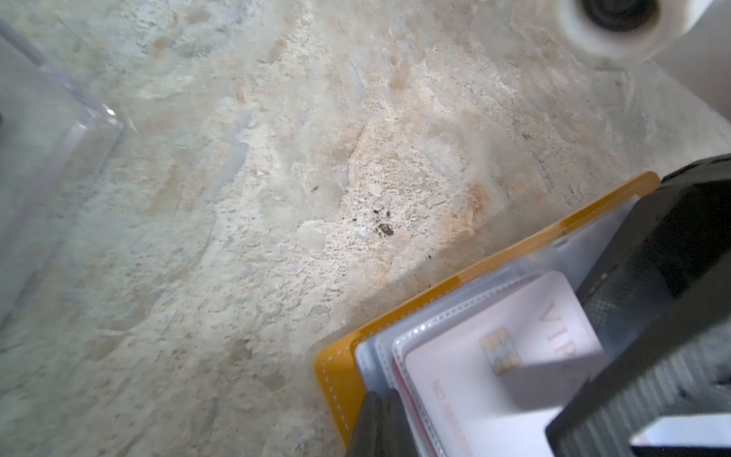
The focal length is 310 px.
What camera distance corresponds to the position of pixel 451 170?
133 mm

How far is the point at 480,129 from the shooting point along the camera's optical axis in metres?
0.143

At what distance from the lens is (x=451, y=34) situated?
152mm

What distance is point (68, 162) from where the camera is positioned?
0.095 metres

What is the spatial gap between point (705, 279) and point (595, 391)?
3.2 cm

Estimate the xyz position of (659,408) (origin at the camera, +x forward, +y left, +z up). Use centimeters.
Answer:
(6.0, -6.0, -3.4)

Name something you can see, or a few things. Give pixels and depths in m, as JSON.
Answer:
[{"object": "open card holder", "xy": [333, 381], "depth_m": 0.097}, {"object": "tabletop", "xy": [264, 150], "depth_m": 0.113}, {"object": "whitish credit card", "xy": [471, 381], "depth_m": 0.088}]

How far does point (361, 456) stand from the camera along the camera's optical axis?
68mm

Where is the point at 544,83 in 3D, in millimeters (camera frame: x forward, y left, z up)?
(163, -97, 73)

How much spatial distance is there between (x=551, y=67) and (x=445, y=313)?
0.491ft

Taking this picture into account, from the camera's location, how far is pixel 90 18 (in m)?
0.109

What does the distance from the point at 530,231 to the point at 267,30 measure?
0.136 m

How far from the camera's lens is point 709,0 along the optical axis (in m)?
0.064

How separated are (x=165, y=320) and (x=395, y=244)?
76 mm

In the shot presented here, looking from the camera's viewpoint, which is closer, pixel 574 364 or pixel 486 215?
pixel 574 364

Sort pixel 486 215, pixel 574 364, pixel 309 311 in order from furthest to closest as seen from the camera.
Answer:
1. pixel 486 215
2. pixel 309 311
3. pixel 574 364

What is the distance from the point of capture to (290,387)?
0.319ft

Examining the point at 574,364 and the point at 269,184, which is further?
the point at 269,184
